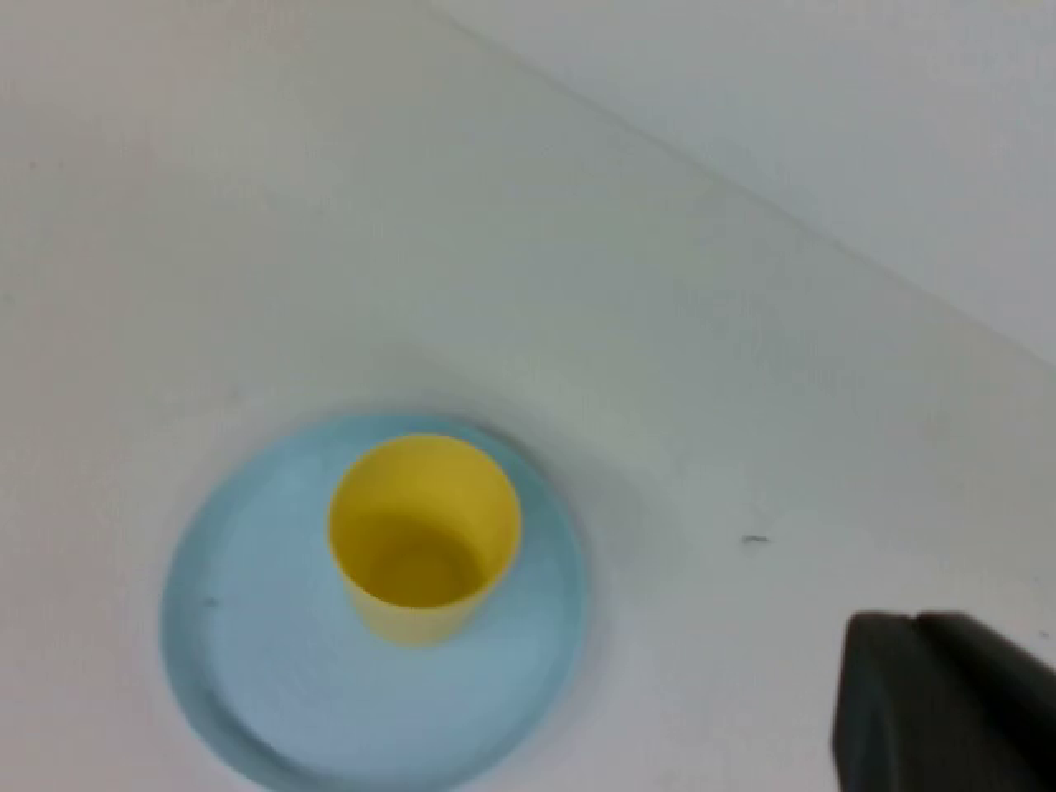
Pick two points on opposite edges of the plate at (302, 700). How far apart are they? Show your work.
Real span ≈ 19.3 cm
Edges: (162, 603), (584, 603)
Span in the image = 584 - 162 = 422 px
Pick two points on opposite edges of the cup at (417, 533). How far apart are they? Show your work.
Real span ≈ 8.3 cm
Edges: (357, 607), (484, 453)
Span in the image = √((484 - 357)² + (607 - 453)²) = 200 px
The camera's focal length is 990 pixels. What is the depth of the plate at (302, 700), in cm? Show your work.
Depth = focal length · real span / span in the image = 990 · 19.3 / 422 = 45.3 cm
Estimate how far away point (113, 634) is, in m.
0.45
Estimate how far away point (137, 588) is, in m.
0.46
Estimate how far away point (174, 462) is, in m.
0.49
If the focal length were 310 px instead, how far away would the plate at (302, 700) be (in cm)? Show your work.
Depth = focal length · real span / span in the image = 310 · 19.3 / 422 = 14.2 cm
